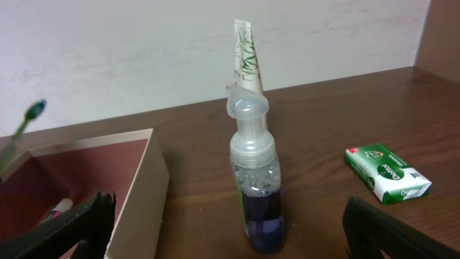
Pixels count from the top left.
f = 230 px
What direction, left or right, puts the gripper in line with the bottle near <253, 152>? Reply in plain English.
To grasp the bottle near <253, 152>, the jaws have to slide right.
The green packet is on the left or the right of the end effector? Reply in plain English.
To center on the green packet, the arm must translate right.
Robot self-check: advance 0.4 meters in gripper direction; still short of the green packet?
no
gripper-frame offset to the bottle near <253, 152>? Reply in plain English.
The hand-frame displacement from the fingertips to the bottle near <253, 152> is 0.020 meters right, 0.027 meters down and 0.095 meters forward.
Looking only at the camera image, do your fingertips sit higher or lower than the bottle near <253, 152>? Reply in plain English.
In the camera image, the fingertips appear lower than the bottle near <253, 152>.
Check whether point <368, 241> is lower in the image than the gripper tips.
Yes.
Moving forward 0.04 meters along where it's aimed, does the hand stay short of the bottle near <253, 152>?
yes
